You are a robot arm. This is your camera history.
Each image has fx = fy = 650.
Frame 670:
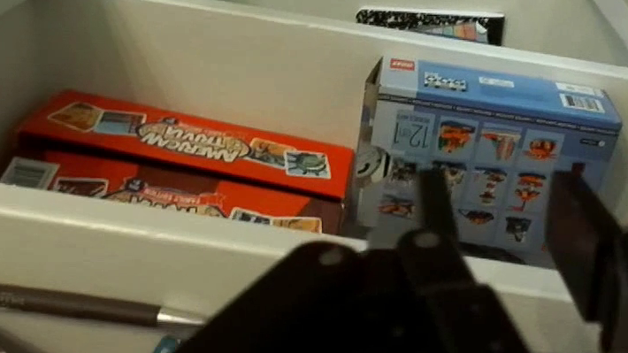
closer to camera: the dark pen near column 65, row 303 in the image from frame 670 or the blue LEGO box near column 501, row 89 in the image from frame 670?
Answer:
dark pen
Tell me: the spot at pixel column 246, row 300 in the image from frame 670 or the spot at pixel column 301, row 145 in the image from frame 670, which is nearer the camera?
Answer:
spot at pixel column 246, row 300 in the image from frame 670
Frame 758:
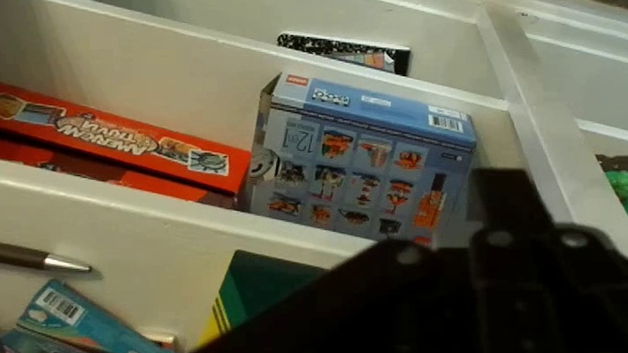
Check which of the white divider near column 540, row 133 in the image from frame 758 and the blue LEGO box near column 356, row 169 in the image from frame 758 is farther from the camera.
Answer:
blue LEGO box
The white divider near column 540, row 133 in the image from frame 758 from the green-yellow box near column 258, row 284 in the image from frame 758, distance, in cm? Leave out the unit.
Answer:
27.6
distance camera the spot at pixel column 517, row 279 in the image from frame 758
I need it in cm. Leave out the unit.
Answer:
11.0
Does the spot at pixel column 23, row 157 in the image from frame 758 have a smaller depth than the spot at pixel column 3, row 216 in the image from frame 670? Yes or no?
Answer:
no
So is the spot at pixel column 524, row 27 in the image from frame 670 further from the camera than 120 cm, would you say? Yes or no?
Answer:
no
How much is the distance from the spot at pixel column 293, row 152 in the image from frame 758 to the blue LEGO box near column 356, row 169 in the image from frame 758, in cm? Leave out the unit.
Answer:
6.0
